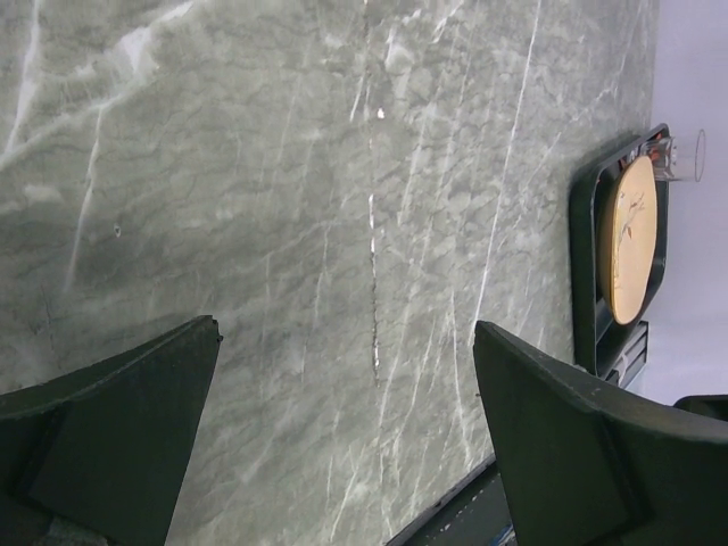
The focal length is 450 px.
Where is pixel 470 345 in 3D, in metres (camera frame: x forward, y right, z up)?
(0.323, 0.078, -0.050)

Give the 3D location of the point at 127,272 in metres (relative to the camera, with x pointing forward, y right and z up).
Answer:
(0.152, -0.080, 0.001)

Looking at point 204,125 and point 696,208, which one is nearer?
point 204,125

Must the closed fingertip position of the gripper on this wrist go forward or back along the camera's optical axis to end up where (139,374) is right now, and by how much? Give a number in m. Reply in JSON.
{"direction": "back", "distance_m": 0.052}

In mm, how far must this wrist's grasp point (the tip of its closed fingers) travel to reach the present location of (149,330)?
71

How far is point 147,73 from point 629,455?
0.170 meters

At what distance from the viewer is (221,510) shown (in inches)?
7.39

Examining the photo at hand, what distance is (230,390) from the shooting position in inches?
7.28

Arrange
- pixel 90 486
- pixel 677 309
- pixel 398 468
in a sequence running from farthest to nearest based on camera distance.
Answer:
pixel 677 309, pixel 398 468, pixel 90 486

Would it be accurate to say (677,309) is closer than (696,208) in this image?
No

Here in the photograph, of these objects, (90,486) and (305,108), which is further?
(305,108)

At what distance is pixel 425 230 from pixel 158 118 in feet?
0.534

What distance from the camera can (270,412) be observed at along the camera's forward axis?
0.201m

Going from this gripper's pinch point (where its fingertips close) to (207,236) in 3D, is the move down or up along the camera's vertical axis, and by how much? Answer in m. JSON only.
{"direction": "up", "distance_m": 0.033}

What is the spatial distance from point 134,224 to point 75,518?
100mm

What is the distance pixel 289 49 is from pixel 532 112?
244 mm

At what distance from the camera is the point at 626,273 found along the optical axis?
562mm

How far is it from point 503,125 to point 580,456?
0.297 metres

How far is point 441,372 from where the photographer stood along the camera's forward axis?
0.983 ft

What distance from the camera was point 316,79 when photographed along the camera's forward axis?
20.1cm

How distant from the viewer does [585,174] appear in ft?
1.408

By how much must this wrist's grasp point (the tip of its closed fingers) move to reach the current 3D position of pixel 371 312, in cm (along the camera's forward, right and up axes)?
(9.3, 1.1, -0.2)

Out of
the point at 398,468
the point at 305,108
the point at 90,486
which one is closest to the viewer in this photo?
the point at 90,486

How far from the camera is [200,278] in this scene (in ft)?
0.561

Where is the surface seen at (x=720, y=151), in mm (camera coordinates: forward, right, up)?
(619, 504, 174)

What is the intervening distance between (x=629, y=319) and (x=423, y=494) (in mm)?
381

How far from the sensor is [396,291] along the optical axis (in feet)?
0.841
